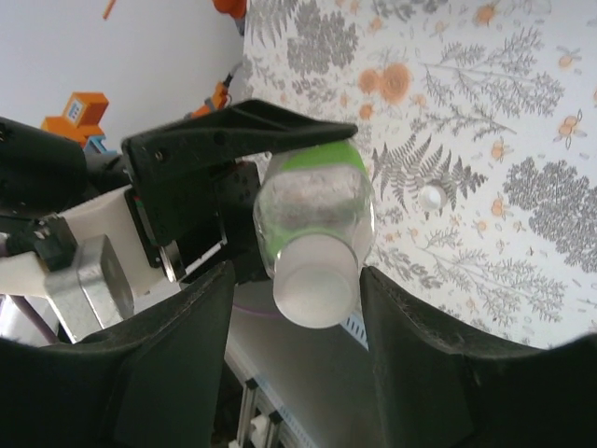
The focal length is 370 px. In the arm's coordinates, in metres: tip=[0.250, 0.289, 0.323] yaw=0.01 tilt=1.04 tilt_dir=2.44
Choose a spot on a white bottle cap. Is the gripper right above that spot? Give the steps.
White bottle cap: pixel (313, 293)
Spot straight below the gripper: (566, 188)
Gap right in the picture ~ 0.018 m (as if seen from straight overhead; perspective puts the point's pixel left of the landing spot)
Gap up in the picture ~ -0.001 m
Picture right, in the arm's axes = (cos(yaw), sin(yaw)) = (cos(0.01), sin(0.01)) = (1.000, 0.010)
Picture up, in the arm's axes = (-sin(yaw), cos(yaw)) = (-0.010, 1.000)
Move = gap right * picture right + gap up * picture up = 0.018 * (1.000, 0.010) + (-0.001) * (-0.010, 1.000) = (0.018, -0.001) m
New position = tip + move = (0.250, 0.289) + (0.018, -0.001) = (0.268, 0.288) m
Length of the move = sqrt(0.018**2 + (-0.001)**2) = 0.018 m
Lined up (within 0.02 m)? 0.018 < 0.02, so yes
